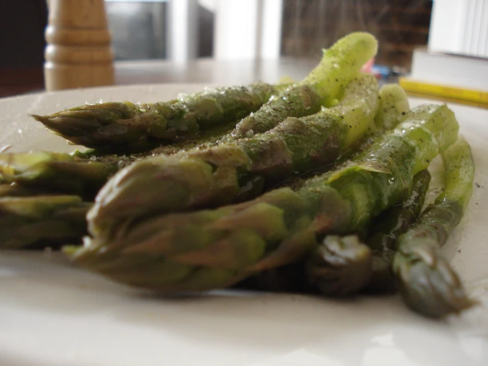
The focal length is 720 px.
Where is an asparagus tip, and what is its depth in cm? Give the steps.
Pixel: (430, 283)
Opposite edges: (396, 254), (461, 311)
Apparent size = √((461 − 396)² + (311 − 254)²) = 86 px
Physical size ≈ 2.1 cm
Distance = focal length × physical size / apparent size = 720 × 2.1 / 86 = 17.6 cm
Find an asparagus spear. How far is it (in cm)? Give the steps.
Pixel: (268, 219)
Opposite edges: (91, 269), (455, 137)
Apparent size = √((455 − 91)² + (269 − 137)²) = 387 px
Physical size ≈ 9.7 cm
Distance = focal length × physical size / apparent size = 720 × 9.7 / 387 = 18.0 cm
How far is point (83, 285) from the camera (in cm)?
17.9
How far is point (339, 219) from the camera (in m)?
0.196
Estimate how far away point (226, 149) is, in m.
0.198
